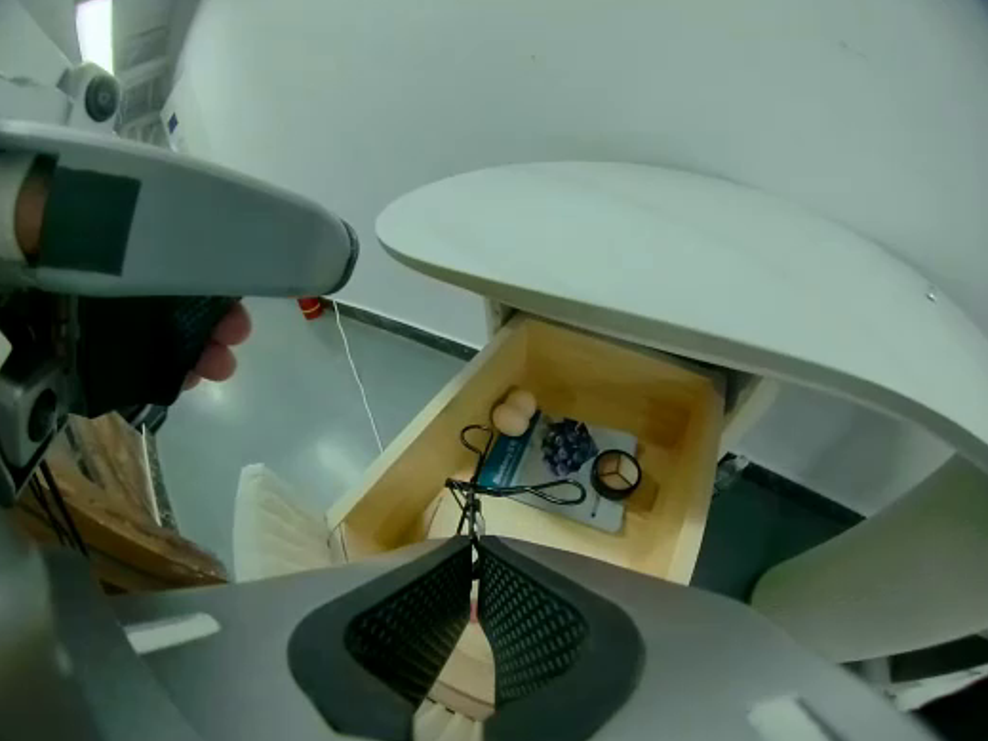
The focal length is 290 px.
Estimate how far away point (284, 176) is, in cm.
100.1
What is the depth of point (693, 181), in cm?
28.9
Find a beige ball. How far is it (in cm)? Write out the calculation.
Pixel: (513, 414)
Edges: (497, 431), (532, 396)
Apparent span = √((532 − 497)² + (431 − 396)²) = 49 px
Physical span ≈ 5.5 cm
Distance from the camera = focal length × physical span / apparent span = 290 × 5.5 / 49 = 32.6 cm
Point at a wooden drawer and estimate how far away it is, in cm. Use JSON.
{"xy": [414, 439], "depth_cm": 22.1}
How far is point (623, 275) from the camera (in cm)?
10.2
